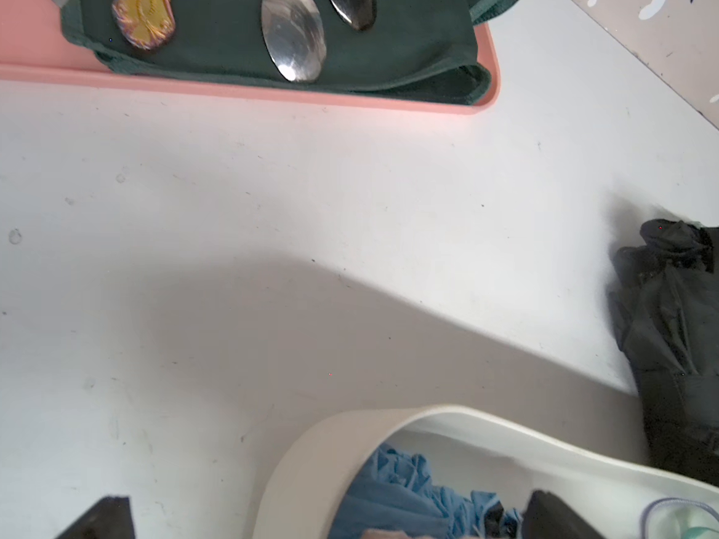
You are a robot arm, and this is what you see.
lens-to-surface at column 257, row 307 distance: 19 cm.
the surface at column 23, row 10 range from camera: 16 cm.
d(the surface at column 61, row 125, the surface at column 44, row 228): 4 cm.
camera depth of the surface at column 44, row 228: 15 cm.
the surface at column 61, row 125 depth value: 16 cm.
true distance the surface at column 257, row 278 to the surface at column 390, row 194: 10 cm.
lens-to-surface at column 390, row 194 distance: 25 cm.
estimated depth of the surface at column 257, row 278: 19 cm.
